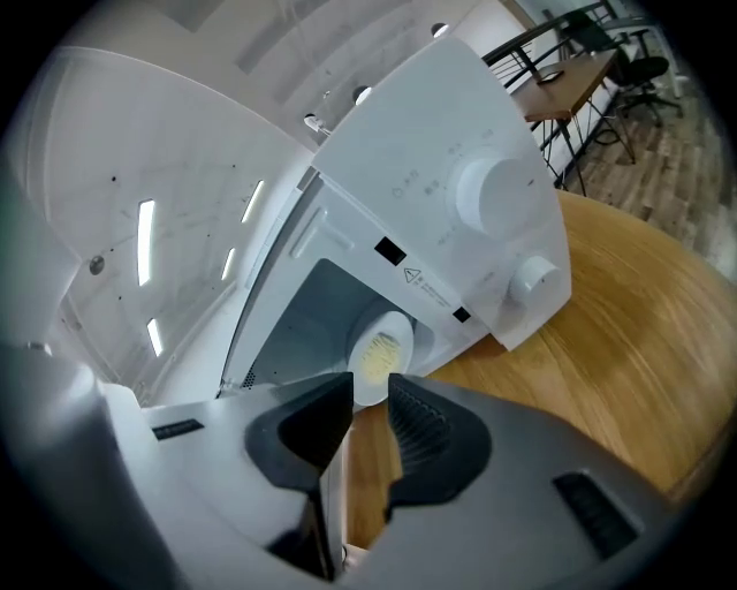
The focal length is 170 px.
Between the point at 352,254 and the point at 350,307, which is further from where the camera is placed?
the point at 350,307

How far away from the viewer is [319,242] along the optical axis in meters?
0.11

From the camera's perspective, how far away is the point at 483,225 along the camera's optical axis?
0.06 metres

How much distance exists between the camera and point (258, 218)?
383.9 cm

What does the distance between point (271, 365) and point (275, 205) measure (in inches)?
183.78

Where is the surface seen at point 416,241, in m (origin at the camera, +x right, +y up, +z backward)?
(0.023, 0.025, -0.083)

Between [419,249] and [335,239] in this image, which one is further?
[335,239]

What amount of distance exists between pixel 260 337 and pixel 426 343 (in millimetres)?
201

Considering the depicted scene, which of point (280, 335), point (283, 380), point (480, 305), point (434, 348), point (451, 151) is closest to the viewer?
point (451, 151)

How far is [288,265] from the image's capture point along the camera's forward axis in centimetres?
11.9

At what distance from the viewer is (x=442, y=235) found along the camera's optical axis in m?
0.08

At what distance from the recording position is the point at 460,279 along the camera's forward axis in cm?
9.7

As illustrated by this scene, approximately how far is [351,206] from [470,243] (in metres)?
0.07

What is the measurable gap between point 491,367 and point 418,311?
13.2cm

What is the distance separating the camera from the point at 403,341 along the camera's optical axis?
25.5 centimetres

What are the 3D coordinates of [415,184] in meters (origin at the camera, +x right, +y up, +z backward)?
(0.020, 0.047, -0.069)

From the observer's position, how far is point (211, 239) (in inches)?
121.76
